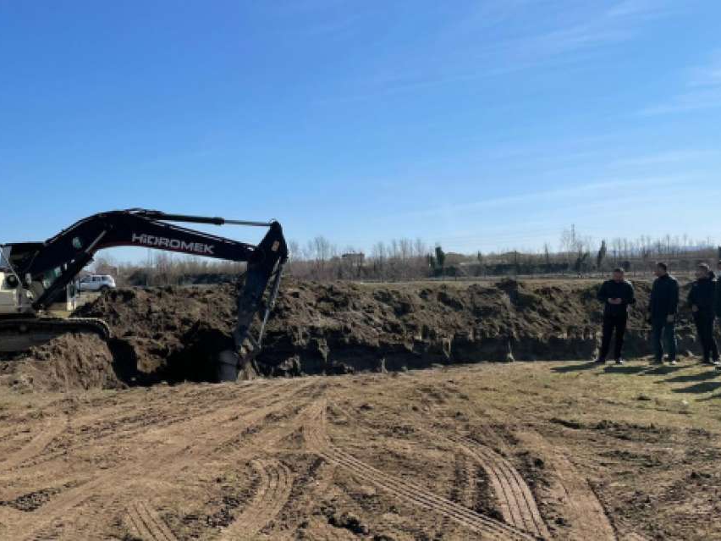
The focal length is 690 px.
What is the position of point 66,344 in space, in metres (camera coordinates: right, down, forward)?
(-5.55, 1.39, 12.71)

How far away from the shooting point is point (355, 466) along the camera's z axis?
6513 millimetres

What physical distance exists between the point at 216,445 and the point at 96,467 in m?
1.31

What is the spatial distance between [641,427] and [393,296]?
34.5ft

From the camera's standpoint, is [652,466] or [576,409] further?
[576,409]

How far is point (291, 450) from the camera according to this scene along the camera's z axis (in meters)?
7.16

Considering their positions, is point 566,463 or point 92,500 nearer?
point 92,500

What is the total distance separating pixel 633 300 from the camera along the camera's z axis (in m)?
13.8

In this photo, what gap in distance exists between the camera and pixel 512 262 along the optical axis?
181 feet

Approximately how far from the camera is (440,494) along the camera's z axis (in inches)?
224

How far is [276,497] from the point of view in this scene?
5640 mm

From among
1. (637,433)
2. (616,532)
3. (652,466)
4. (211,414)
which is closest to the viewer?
(616,532)

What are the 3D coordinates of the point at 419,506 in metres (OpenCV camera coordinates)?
(0.46, 1.84, 5.40)

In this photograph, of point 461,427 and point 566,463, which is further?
point 461,427

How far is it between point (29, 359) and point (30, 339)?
75 centimetres

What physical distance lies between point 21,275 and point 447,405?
27.2 ft

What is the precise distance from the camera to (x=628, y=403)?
31.8ft

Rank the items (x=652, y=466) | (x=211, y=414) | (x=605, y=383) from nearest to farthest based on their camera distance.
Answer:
(x=652, y=466) → (x=211, y=414) → (x=605, y=383)

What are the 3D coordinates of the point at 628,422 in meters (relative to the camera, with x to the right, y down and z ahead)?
(3.14, 1.79, 8.25)

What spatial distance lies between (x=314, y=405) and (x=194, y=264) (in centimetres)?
4672

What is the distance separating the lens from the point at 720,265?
499 inches

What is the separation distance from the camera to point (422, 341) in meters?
16.9

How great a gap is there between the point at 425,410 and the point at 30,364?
7.10 meters
